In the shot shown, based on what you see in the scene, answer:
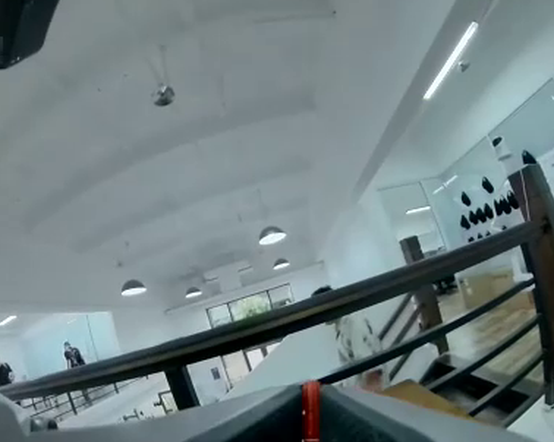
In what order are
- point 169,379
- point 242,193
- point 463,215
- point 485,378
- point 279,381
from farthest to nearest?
point 242,193 → point 463,215 → point 279,381 → point 485,378 → point 169,379

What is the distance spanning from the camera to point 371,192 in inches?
134.97

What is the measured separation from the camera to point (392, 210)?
137.63 inches

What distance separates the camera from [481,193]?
8.815ft

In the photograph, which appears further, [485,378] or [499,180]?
[499,180]

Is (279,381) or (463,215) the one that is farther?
(463,215)

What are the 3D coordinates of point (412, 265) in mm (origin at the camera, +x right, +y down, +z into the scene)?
(403, 119, 571)

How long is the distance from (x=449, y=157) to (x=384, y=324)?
10.396 ft

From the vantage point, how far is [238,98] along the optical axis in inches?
115.77

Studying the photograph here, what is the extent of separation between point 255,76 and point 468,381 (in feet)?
13.030

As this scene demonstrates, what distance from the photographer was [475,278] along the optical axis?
247.8cm

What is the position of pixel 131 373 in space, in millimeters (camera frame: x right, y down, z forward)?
(-458, 421, 504)

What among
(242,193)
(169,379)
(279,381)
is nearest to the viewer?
(169,379)

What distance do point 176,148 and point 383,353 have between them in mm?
3654

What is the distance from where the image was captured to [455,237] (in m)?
3.110

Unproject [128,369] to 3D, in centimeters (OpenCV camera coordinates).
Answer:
(-46.5, 40.7, 50.6)

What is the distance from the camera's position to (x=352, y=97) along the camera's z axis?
224.9 cm

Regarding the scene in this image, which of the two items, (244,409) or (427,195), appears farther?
(427,195)

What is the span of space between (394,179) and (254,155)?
2.469 meters

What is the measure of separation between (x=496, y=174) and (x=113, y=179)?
5.770 metres

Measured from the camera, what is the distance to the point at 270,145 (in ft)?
12.616

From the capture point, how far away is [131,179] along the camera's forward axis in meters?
3.456

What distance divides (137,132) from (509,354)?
4.974 m
